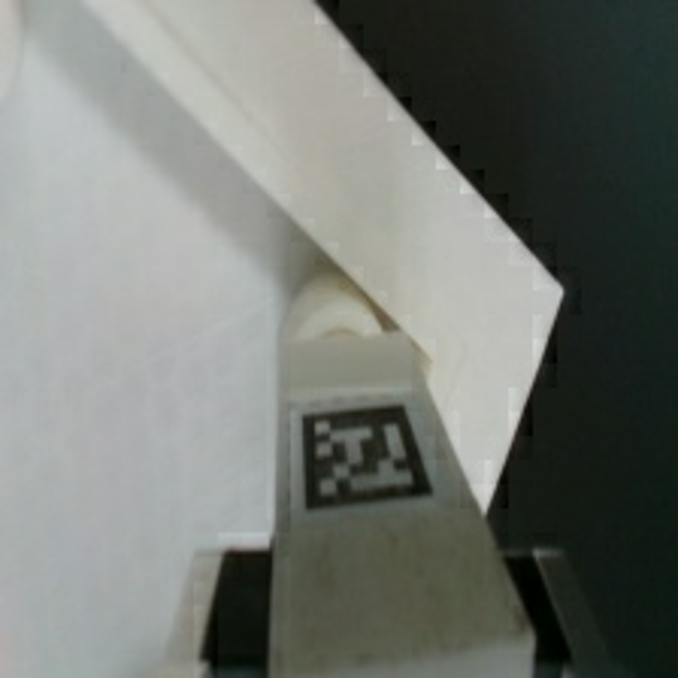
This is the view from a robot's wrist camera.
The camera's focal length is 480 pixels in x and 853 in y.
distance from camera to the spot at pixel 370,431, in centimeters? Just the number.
8.1
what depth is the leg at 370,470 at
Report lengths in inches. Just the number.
2.9
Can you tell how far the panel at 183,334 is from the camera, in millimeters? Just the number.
144
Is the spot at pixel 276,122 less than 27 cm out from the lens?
Yes
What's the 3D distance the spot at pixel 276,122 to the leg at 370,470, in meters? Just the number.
0.060
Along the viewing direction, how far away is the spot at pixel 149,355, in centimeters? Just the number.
14.4
